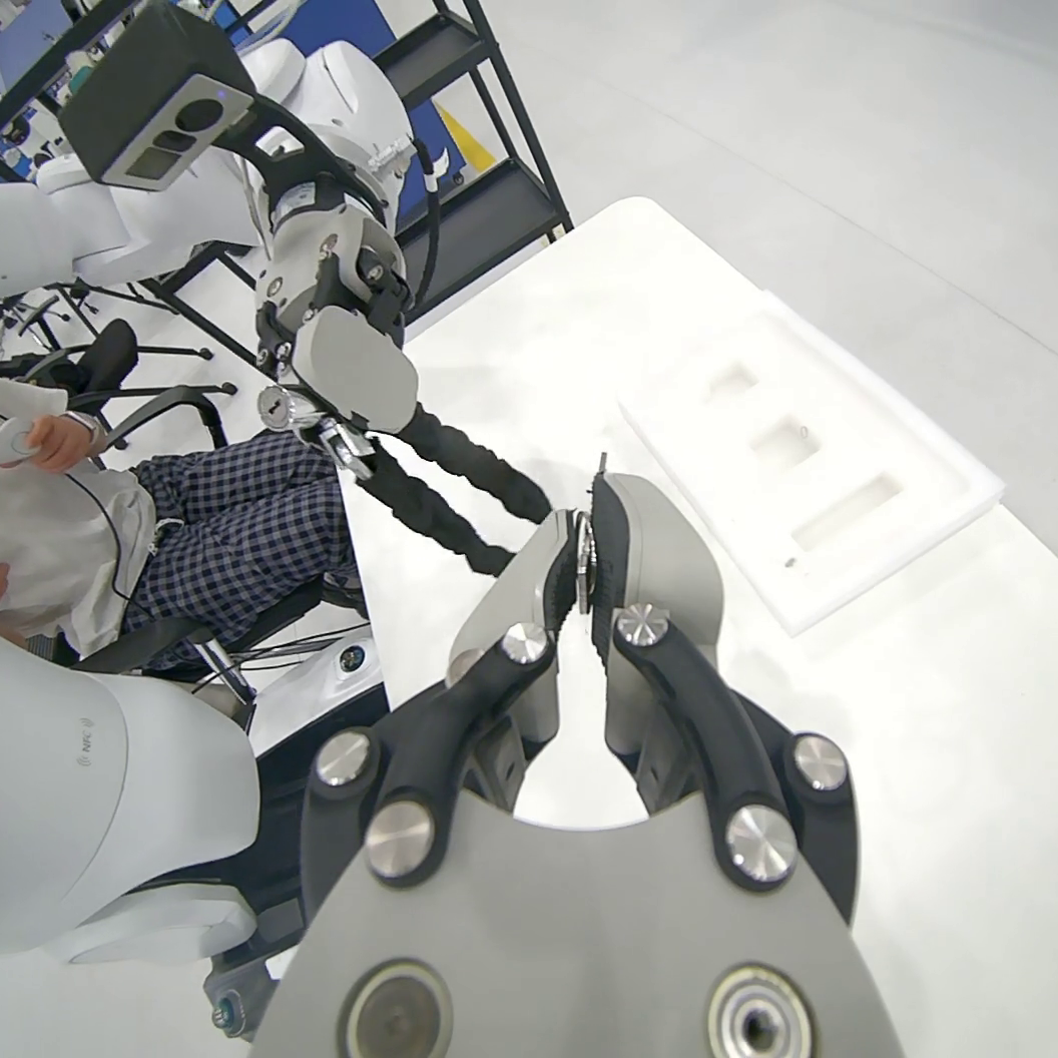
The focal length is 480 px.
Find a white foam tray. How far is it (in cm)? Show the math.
Position in the image: (811, 468)
Edge pixels: (706, 522), (887, 386)
Apparent size = sqrt((887 - 706)**2 + (522 - 386)**2) = 226 px
Actual size ~ 20.7 cm
Distance from the camera = focal length * actual size / apparent size = 480 * 20.7 / 226 = 44.0 cm
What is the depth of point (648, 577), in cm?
9.8
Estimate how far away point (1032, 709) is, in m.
0.33
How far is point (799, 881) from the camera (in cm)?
5.3
